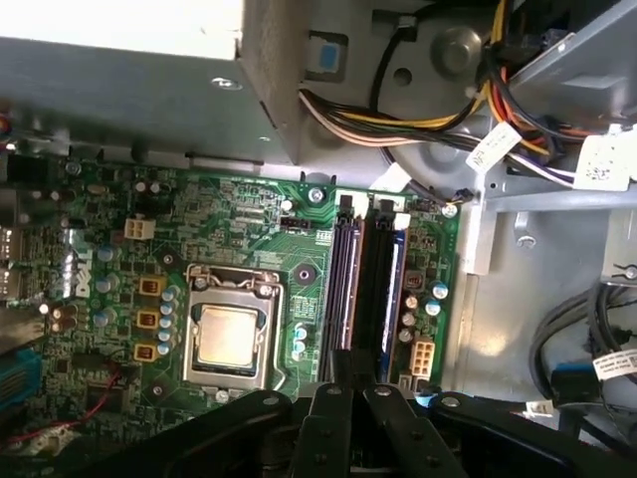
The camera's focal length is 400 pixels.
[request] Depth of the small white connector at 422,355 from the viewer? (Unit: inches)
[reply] Looking through the camera, the small white connector at 422,355 is about 8.1in away.
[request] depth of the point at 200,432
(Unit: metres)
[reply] The z-distance from the camera to the point at 200,432 is 0.090m.
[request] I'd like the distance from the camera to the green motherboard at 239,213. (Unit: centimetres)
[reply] The estimated depth of the green motherboard at 239,213 from the camera is 21.3cm.
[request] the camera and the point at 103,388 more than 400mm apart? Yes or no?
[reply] No
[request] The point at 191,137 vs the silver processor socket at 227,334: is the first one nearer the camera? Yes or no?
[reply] Yes
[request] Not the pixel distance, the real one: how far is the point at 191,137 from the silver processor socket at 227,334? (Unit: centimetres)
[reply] As the crow flies, the point at 191,137 to the silver processor socket at 227,334 is 10.5cm.
